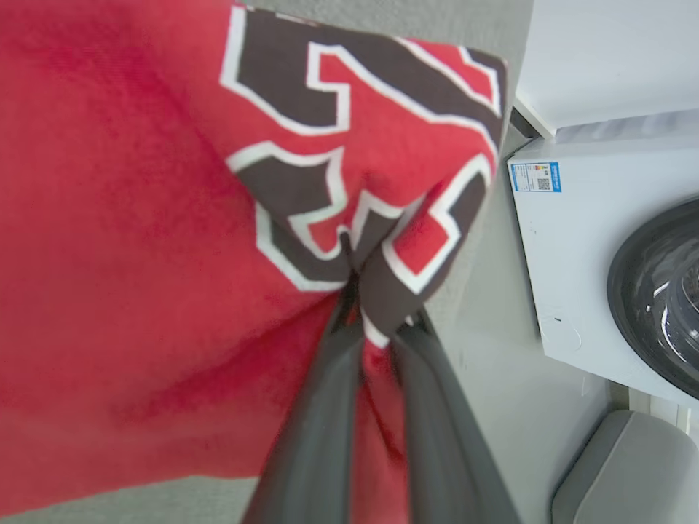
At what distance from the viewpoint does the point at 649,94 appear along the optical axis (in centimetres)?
57.8

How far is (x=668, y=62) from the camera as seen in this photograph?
0.508 metres

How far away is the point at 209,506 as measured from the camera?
0.161m

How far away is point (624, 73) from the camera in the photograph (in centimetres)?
55.7

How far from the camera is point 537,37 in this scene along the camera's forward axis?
553mm

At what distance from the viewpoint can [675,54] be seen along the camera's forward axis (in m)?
0.491

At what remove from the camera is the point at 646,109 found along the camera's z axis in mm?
609

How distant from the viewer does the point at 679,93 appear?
554mm

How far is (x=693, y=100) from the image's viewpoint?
1.820 ft
